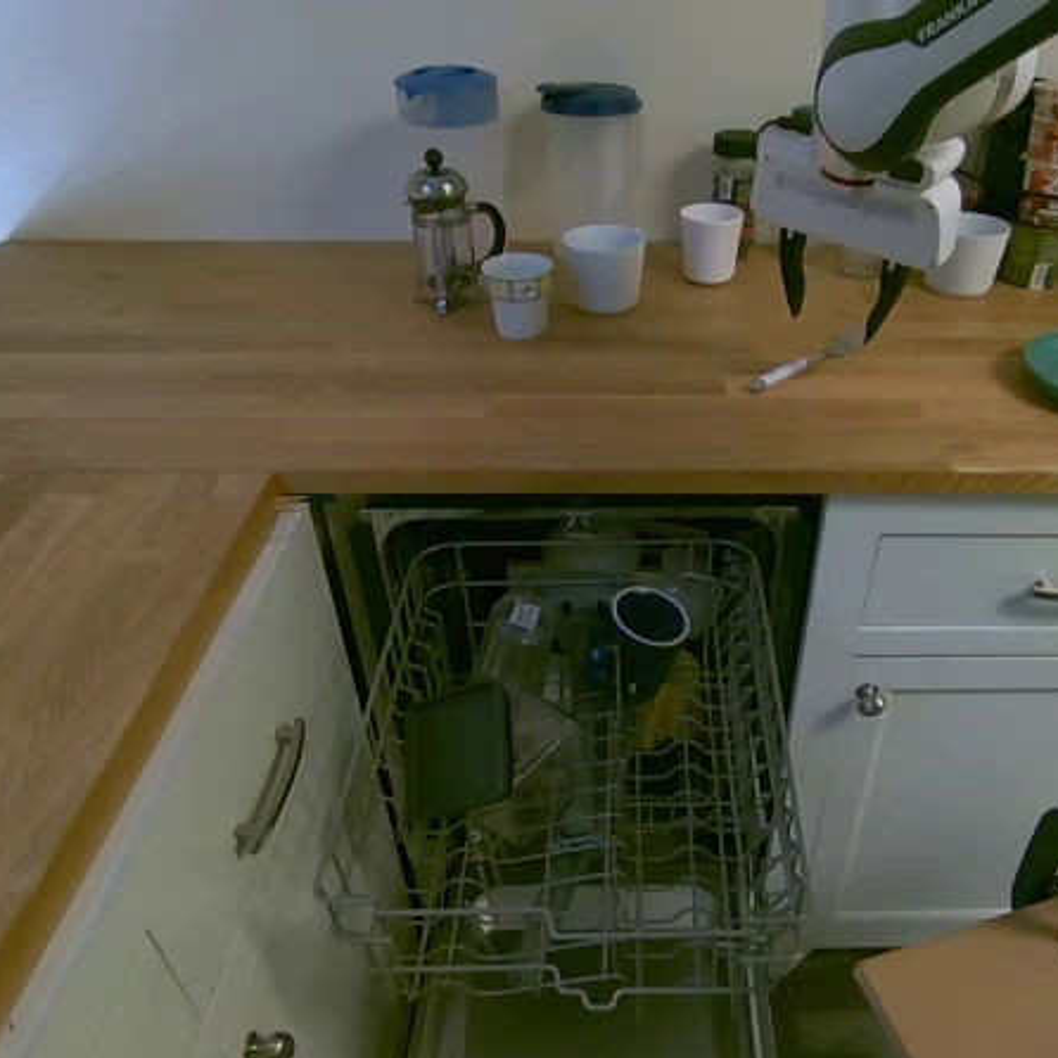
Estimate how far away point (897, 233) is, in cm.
84.2
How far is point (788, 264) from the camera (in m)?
0.945
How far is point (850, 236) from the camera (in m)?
0.874
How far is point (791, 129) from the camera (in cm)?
86.3
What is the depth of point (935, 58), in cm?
61.2
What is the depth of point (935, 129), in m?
0.676
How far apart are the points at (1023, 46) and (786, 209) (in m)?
0.336
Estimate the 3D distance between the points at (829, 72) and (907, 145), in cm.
7.7
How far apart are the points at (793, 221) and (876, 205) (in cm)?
8.8
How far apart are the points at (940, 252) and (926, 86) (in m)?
0.222
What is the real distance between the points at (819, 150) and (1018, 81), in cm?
17.2
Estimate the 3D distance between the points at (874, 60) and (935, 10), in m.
0.051
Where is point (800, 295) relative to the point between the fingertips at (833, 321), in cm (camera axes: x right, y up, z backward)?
-3.4, 2.8, -0.3
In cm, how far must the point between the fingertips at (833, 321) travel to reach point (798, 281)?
5.6
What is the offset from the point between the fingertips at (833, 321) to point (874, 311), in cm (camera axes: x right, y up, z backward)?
2.7, -0.4, 5.1
